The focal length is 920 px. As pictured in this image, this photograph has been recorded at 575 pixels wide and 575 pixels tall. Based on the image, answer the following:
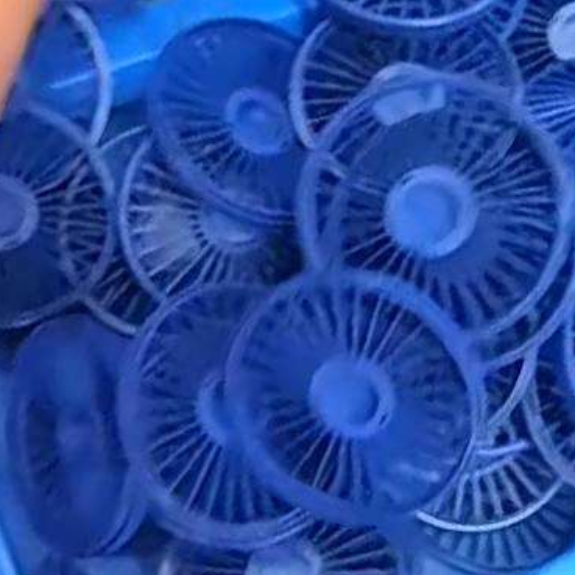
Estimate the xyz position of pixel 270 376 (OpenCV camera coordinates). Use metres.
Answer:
(-0.006, 0.032, 0.334)

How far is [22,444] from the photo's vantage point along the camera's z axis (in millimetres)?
371

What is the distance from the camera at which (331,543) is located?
0.35m

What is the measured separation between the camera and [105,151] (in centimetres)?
36.2

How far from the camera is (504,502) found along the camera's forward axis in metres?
0.36

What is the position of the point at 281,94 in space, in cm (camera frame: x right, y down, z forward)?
(-0.2, -7.6, 36.2)

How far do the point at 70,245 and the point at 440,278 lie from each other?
0.500ft

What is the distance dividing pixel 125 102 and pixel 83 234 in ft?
0.18

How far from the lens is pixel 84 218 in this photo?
1.221ft

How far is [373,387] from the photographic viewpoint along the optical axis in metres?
0.31

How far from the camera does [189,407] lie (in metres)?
0.32

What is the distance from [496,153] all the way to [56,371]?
0.19 meters

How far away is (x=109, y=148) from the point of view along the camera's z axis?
0.36m

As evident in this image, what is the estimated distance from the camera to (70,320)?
362 millimetres

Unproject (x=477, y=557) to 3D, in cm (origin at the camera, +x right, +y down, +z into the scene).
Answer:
(8.0, 11.3, 38.3)
